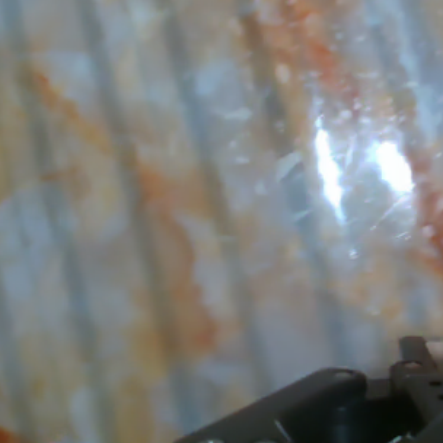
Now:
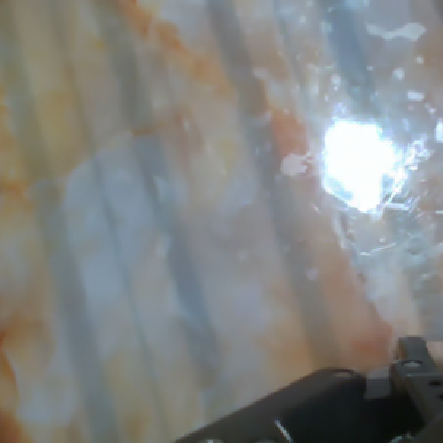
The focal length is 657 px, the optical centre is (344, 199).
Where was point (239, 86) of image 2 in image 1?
[119, 148]
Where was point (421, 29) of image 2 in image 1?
[249, 113]
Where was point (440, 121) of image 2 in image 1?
[260, 179]
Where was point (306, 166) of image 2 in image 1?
[163, 207]
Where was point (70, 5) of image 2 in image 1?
[1, 84]
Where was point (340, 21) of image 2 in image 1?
[192, 104]
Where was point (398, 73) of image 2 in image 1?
[232, 143]
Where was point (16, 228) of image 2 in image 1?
out of view
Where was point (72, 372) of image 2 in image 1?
out of view
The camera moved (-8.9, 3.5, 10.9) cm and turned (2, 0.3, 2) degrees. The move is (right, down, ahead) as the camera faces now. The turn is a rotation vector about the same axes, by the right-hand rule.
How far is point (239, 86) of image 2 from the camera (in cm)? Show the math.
Same point in image 1: (119, 148)
Lens distortion: small
Corrected for the turn = (119, 148) rotated by (-2, -0.3, -2) degrees = (114, 179)
Shift in x = 114 - 239 = -125 px
Pixels from centre = 114 - 344 = -230 px
Depth = (focal length · move right - pixels from centre · move ahead) / shift = (657 · (-8.9) - (-230) · 10.9) / (-125) = (-5847.3 - (-2507)) / (-125) = -3340.3 / (-125) = 26.7 cm
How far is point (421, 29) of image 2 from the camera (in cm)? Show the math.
Same point in image 1: (249, 113)
Lens distortion: small
Corrected for the turn = (249, 113) rotated by (-2, -0.3, -2) degrees = (243, 140)
Shift in x = 243 - 421 = -178 px
Pixels from centre = 243 - 344 = -101 px
Depth = (focal length · move right - pixels from centre · move ahead) / shift = (657 · (-8.9) - (-101) · 10.9) / (-178) = (-5847.3 - (-1100.9)) / (-178) = -4746.4 / (-178) = 26.7 cm
